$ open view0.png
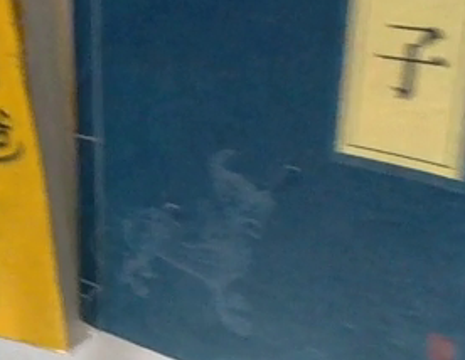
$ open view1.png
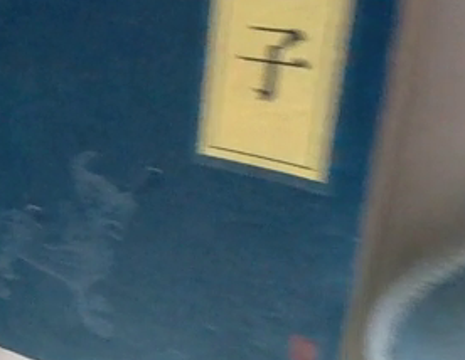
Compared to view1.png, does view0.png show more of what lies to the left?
Yes

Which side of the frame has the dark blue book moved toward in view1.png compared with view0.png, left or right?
Left

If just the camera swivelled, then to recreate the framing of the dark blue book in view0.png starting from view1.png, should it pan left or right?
Left

